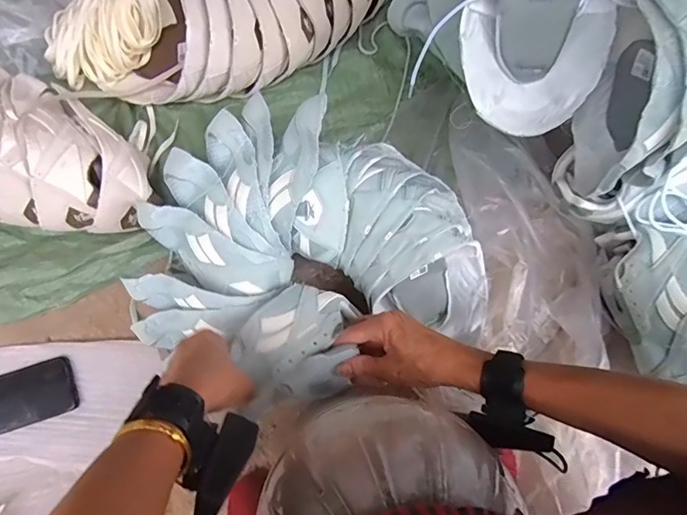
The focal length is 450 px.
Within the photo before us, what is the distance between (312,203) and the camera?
0.510 metres

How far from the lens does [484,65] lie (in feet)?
1.694

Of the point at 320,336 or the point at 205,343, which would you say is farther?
the point at 320,336

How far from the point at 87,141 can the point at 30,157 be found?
0.067m

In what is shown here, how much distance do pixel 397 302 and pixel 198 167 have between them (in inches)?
11.71

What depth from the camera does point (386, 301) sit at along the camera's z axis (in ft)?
1.957

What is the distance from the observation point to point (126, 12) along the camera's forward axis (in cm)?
61.6

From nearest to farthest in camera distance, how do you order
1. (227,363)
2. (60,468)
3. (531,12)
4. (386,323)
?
(227,363) → (386,323) → (531,12) → (60,468)

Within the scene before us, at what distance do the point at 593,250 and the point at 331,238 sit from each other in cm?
38.0

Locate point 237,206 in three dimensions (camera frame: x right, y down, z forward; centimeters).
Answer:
(-12.2, -5.8, 50.7)

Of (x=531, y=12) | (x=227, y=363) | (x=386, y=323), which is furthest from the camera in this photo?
(x=531, y=12)

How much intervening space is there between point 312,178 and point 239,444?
11.32 inches

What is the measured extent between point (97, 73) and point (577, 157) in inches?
26.77

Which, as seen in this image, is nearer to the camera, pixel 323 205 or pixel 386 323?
pixel 386 323

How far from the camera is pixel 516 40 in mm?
508

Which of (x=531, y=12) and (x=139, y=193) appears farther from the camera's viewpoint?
(x=139, y=193)

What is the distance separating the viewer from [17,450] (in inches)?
22.29

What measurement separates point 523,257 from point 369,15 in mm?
436

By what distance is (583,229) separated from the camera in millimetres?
649

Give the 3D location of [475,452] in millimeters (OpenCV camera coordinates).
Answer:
(98, 146, 335)

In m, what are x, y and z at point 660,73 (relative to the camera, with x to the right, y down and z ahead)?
(0.296, -0.173, 0.434)

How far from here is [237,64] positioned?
0.605 meters

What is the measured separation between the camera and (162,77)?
2.115 feet
